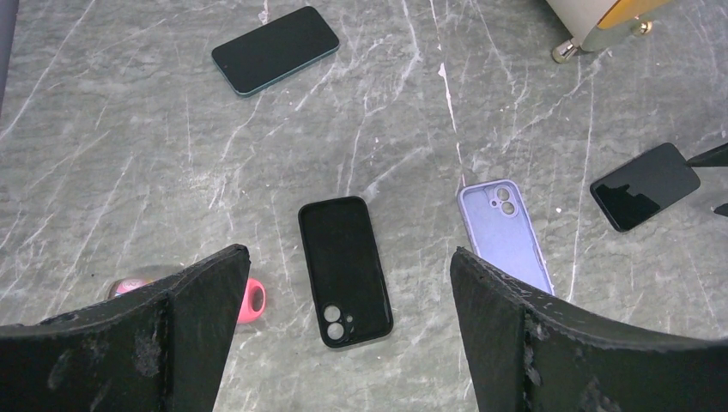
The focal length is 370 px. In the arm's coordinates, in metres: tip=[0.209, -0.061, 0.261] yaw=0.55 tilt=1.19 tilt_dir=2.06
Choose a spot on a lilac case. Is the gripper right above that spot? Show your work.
Lilac case: at (501, 235)
Spot straight below the gripper: (319, 293)
Gap right in the image ≈ 0.209 m
Gap up in the image ≈ 0.070 m
Image right, in the arm's axes = (cos(yaw), sin(yaw)) = (cos(0.55), sin(0.55)) = (0.853, 0.523)
Image up, in the arm's axes = (-sin(yaw), cos(yaw)) = (-0.523, 0.853)
Move = gap right × image right + gap up × image up = 0.209 × (0.853, 0.523) + 0.070 × (-0.523, 0.853) = (0.142, 0.169) m
Target = tip + move = (0.209, -0.061) + (0.142, 0.169) = (0.351, 0.108) m
Distance to move = √(0.142² + 0.169²) = 0.221 m
Lined up (within 0.02 m)? 0.221 ≥ 0.02, so no
